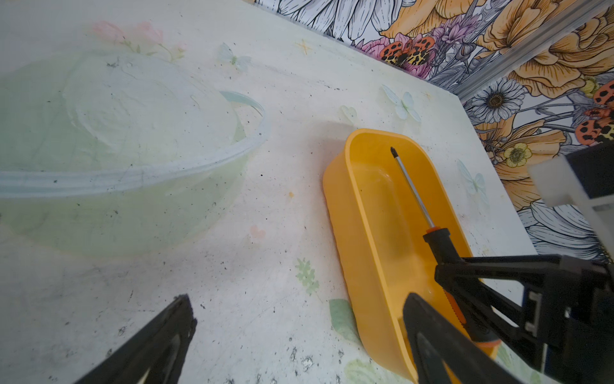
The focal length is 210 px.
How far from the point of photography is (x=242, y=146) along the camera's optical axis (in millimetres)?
237

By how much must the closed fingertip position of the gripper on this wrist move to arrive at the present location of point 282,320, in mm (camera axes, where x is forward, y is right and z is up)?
(96, -17, -61)

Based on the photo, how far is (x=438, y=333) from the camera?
0.07 meters

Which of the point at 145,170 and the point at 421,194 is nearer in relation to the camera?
the point at 145,170

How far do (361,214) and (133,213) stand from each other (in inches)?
7.48

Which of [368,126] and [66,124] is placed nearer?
[66,124]

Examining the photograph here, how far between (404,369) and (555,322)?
99 millimetres

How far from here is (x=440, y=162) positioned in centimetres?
44.4

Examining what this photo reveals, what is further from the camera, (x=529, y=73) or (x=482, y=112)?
(x=482, y=112)

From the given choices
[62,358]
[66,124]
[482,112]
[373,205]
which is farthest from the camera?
[482,112]

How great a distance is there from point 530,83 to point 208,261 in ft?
2.99

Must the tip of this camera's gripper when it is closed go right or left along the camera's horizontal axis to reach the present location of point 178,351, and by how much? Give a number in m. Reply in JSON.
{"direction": "left", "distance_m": 0.048}

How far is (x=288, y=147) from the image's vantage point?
0.27 metres

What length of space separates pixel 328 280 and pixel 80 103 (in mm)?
270

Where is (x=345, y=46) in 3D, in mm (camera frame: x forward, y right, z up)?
(428, 88, 260)

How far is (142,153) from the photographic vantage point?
0.19 m

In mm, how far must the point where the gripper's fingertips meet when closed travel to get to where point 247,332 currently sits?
110

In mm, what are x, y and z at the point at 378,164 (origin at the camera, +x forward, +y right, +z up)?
(327, 117, 31)

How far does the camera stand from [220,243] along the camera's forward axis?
0.19 meters

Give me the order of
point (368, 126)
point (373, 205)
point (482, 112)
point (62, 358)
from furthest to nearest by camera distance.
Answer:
point (482, 112)
point (368, 126)
point (373, 205)
point (62, 358)

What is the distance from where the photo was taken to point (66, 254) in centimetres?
14.4

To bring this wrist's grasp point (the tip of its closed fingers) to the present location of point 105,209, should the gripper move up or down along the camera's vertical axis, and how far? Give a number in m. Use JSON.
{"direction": "up", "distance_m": 0.034}

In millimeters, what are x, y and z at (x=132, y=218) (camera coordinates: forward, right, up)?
(168, -132, -24)

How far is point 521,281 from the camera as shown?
15.7 centimetres

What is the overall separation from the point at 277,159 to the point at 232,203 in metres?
0.07

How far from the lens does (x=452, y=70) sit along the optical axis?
1.990 feet

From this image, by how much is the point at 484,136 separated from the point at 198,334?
0.90 m
